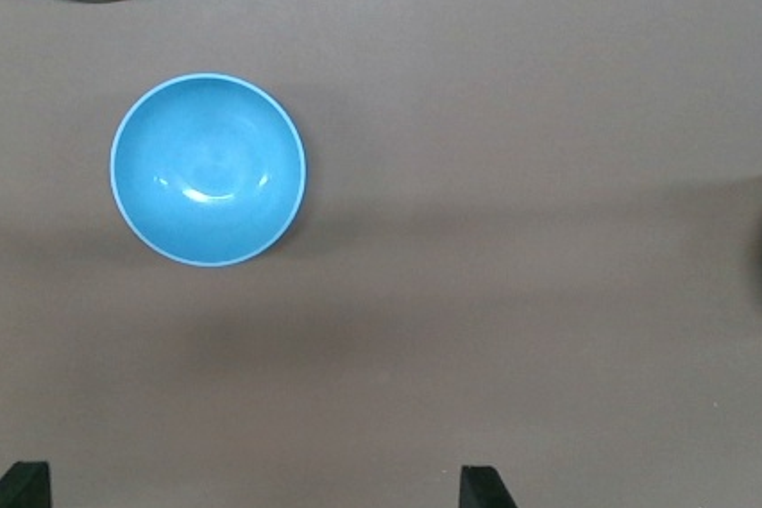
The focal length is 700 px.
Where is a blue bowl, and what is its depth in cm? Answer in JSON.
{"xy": [208, 156], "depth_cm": 51.4}
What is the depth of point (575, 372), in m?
0.569
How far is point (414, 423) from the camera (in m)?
0.575
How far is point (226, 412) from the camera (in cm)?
57.0
